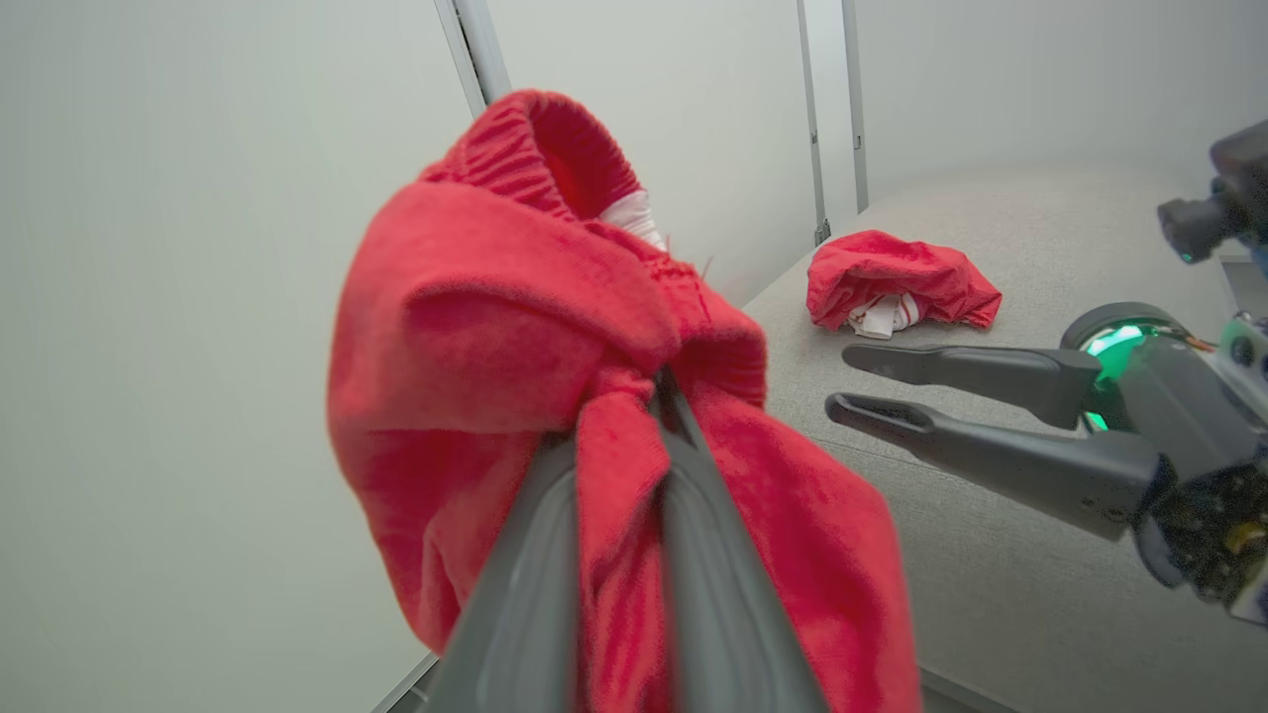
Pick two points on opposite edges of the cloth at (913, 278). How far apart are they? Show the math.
Real size ≈ 18.0 cm
Endpoints: (808, 280), (984, 278)
Size in the image = √((984 − 808)² + (280 − 278)²) = 176 px
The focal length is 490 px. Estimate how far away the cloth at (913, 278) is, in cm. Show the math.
Depth = focal length × real size ÷ size in the image = 490 × 18.0 ÷ 176 = 50.1 cm
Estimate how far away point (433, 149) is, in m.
0.602
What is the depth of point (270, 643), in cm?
50.6
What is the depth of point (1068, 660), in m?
0.337
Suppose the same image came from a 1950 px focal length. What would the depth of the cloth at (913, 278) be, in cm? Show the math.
Depth = focal length × real size ÷ size in the image = 1950 × 18.0 ÷ 176 = 199.4 cm
